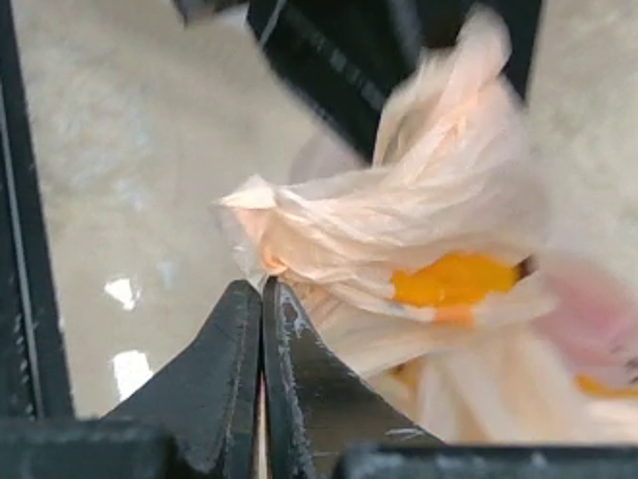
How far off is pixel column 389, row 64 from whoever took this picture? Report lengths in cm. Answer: 17.5 cm.
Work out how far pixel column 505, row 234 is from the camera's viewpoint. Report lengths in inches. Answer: 7.0 in.
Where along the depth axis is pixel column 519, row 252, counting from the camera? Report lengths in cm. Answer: 18.2 cm.
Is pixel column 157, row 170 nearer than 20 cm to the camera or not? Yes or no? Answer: No.
